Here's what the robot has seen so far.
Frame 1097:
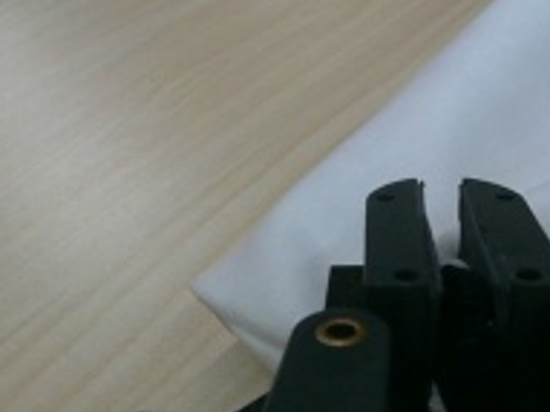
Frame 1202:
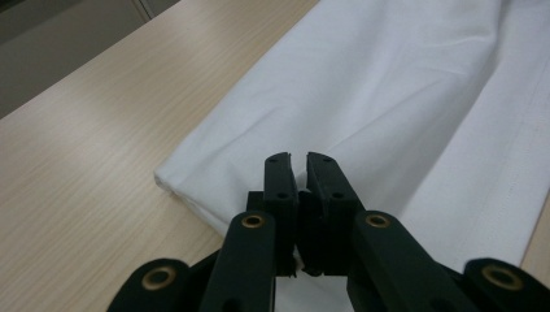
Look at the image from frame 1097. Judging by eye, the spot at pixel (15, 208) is 0.246 m from the camera.
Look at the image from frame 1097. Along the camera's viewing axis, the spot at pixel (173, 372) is 0.181 m out.
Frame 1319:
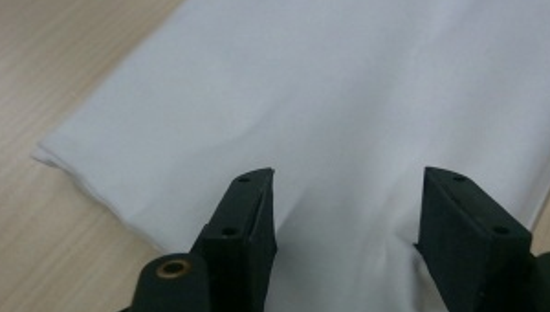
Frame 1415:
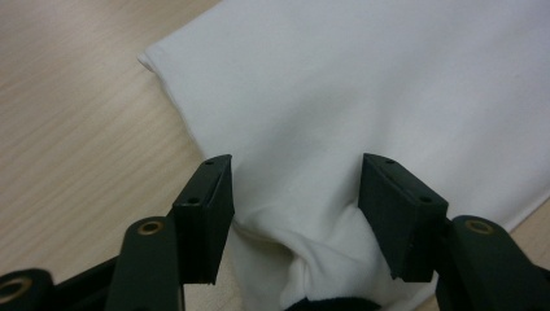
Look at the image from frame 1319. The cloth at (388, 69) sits 0.162 m from the camera.
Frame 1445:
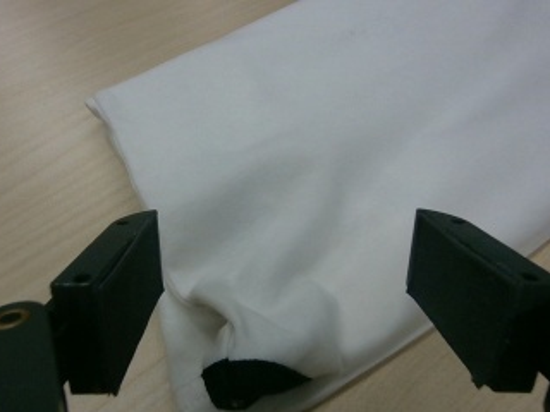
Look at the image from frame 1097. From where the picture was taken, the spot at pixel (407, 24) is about 0.253 m away.
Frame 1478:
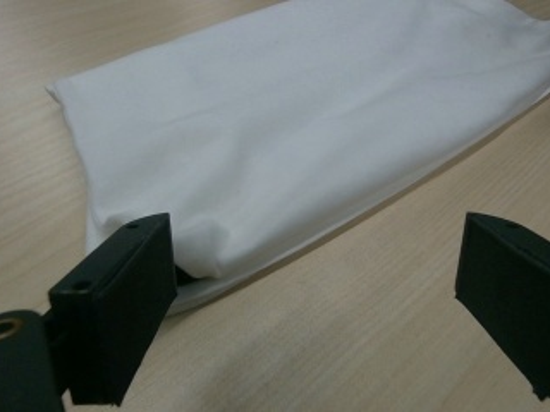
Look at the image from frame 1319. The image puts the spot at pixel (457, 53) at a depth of 0.158 m.
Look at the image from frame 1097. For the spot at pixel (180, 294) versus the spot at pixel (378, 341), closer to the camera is the spot at pixel (378, 341).
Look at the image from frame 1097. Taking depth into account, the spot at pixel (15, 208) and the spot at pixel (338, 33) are 0.141 m apart.
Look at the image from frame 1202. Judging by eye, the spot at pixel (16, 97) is 1.216 m from the camera.
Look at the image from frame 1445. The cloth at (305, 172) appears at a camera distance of 0.156 m.
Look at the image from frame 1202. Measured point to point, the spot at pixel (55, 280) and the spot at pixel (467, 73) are 0.296 m apart.
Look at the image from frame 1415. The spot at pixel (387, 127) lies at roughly 0.106 m from the camera.
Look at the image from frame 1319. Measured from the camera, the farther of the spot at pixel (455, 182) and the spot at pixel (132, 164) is the spot at pixel (132, 164).
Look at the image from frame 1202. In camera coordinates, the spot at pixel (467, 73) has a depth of 0.183 m.
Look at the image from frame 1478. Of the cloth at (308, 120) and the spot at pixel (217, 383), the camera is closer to the spot at pixel (217, 383).
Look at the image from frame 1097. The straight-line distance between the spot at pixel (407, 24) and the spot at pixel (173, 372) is 0.164 m.
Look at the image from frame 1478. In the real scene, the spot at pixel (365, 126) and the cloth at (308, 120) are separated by 0.032 m, point to point.
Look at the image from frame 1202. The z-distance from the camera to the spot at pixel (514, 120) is 0.174 m.
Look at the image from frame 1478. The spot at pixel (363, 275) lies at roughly 0.153 m from the camera.
